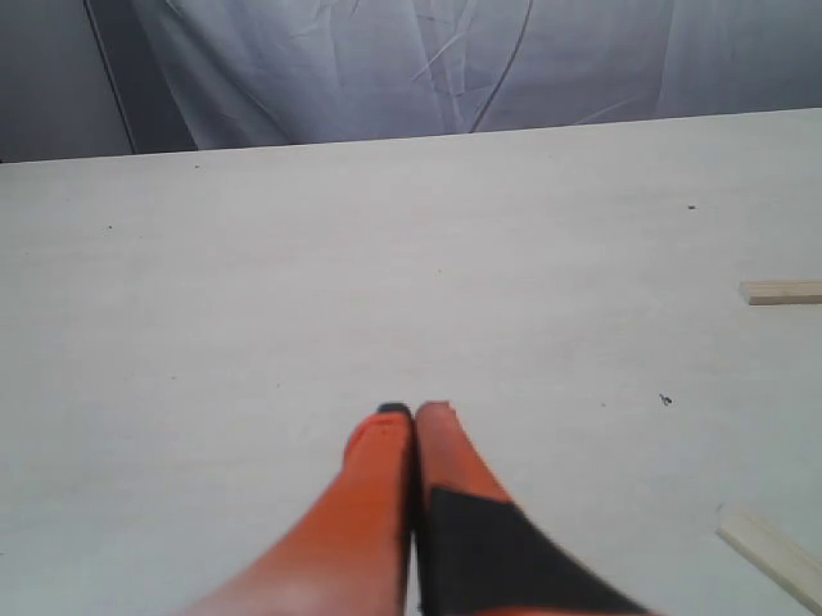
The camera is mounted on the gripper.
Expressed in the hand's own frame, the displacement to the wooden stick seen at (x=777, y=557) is 15.6 cm right, 13.5 cm down and 11.2 cm forward.
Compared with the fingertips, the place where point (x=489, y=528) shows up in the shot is lower.
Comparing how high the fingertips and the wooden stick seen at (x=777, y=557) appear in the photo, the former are higher.
